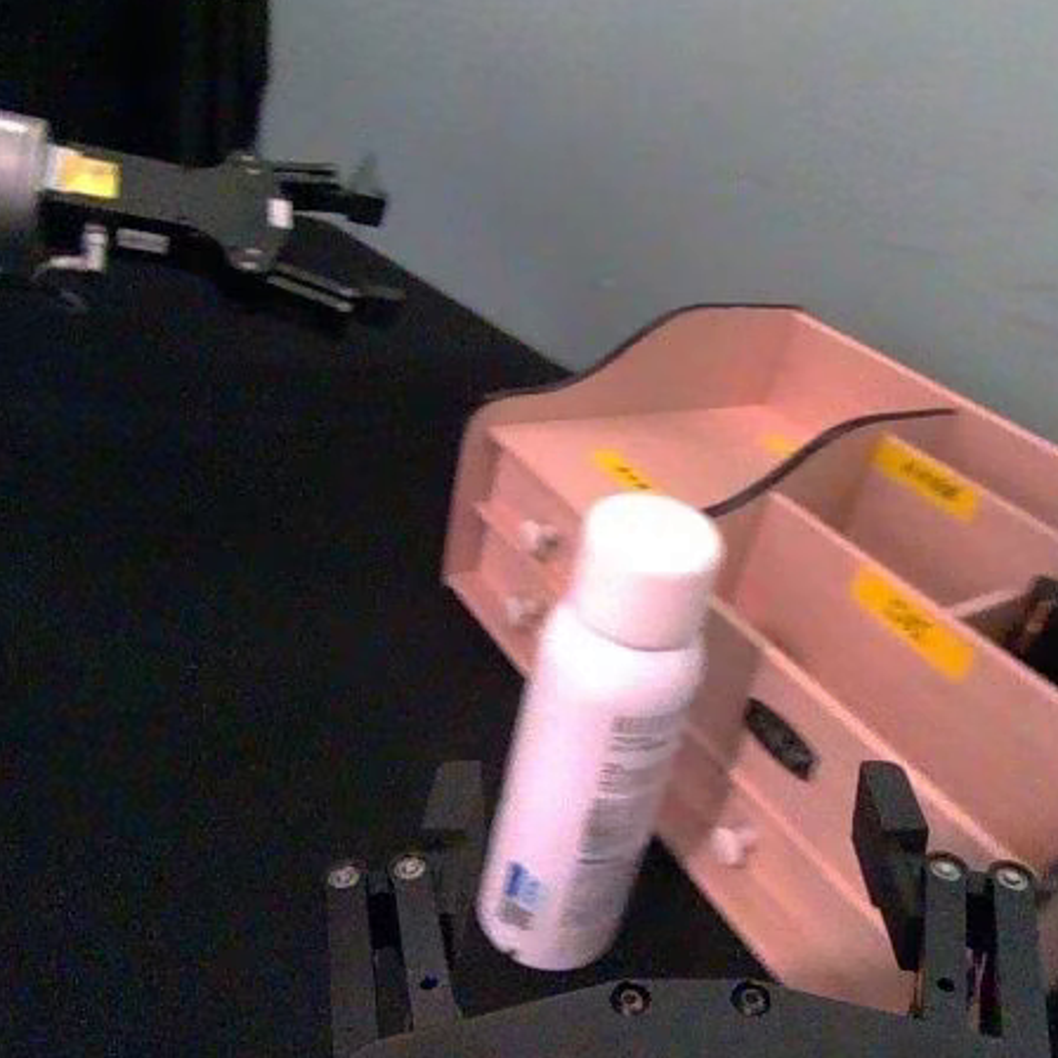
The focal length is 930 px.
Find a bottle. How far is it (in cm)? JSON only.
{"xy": [619, 662], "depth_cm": 22.6}
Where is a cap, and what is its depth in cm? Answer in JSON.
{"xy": [650, 553], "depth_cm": 21.9}
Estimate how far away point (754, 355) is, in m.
0.481
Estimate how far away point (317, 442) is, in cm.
52.9
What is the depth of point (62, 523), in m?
0.413
